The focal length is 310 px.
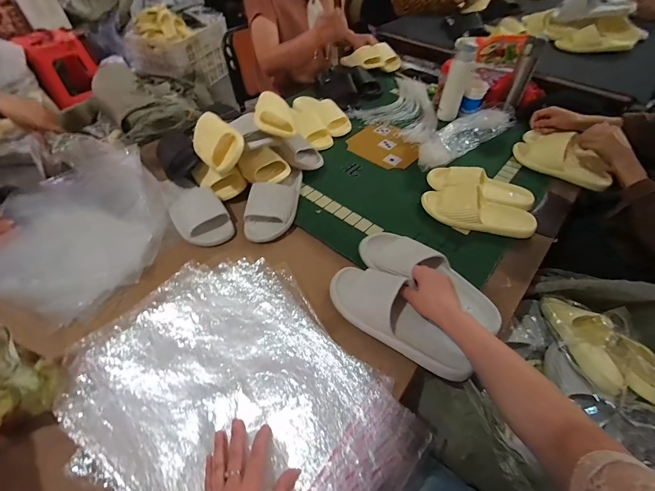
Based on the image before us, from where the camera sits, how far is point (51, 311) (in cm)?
57.5

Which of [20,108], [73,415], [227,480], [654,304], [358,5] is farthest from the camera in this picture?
[358,5]

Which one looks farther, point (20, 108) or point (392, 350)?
point (20, 108)

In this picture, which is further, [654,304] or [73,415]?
[654,304]

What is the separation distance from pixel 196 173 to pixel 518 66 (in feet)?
3.502

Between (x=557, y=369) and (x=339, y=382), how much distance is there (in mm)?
424

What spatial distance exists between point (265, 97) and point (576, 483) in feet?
2.676

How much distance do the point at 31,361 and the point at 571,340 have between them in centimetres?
90.3

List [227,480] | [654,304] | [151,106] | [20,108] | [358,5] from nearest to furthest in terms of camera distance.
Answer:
1. [227,480]
2. [654,304]
3. [20,108]
4. [151,106]
5. [358,5]

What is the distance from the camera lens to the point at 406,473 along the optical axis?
438 mm

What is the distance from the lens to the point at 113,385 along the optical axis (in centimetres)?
47.5

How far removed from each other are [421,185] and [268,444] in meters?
0.665

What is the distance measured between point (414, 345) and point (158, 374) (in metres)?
0.415

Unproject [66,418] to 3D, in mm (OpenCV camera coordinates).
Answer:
(-361, 239, 433)

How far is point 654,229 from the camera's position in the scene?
0.704 m

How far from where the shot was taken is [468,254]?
2.227ft

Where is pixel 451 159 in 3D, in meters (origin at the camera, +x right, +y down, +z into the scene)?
(0.336, -0.233, 0.854)

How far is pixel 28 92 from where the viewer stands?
5.827ft

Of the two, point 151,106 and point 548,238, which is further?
point 151,106

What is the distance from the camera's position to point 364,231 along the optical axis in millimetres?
727

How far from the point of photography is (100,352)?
504 millimetres

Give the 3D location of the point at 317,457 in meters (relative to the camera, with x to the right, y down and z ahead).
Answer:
(-0.014, 0.294, 0.434)

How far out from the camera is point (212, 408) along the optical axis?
47.2 centimetres
